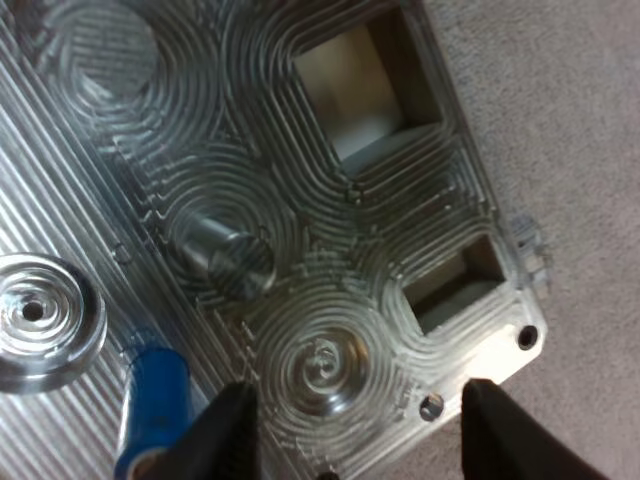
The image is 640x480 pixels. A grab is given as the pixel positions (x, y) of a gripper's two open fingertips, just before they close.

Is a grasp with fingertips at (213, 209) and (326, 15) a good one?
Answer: No

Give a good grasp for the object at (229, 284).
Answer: [[171, 300], [264, 194]]

